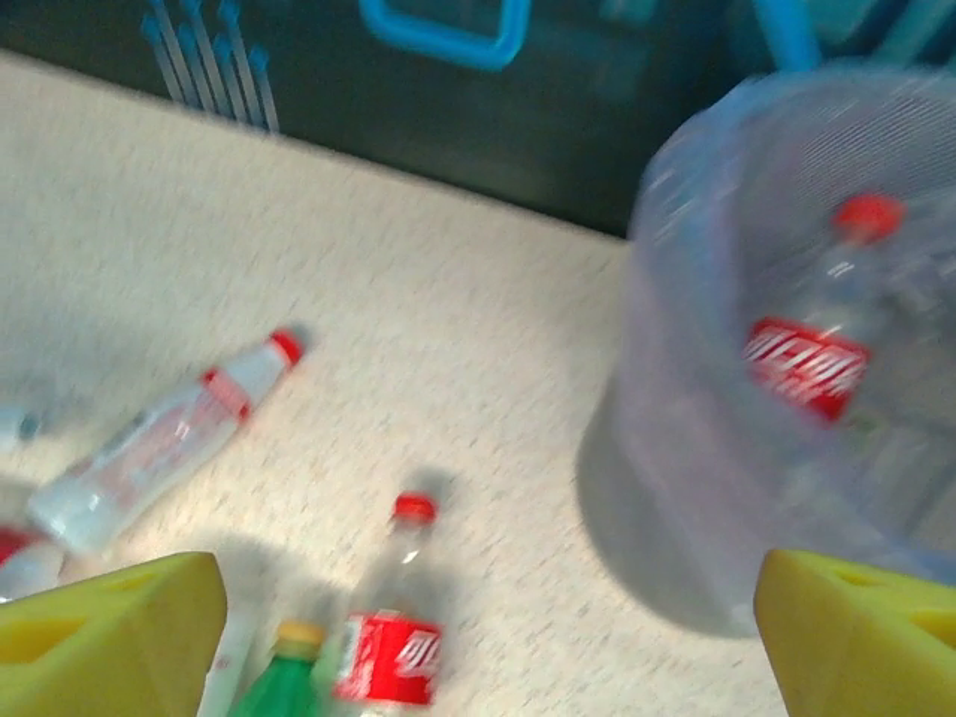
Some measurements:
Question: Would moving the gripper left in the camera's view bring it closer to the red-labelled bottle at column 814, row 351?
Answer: No.

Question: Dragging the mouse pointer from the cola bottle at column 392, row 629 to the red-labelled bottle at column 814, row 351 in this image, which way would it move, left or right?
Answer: Right.

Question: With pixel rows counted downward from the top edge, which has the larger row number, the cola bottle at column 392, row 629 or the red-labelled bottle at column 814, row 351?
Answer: The cola bottle.

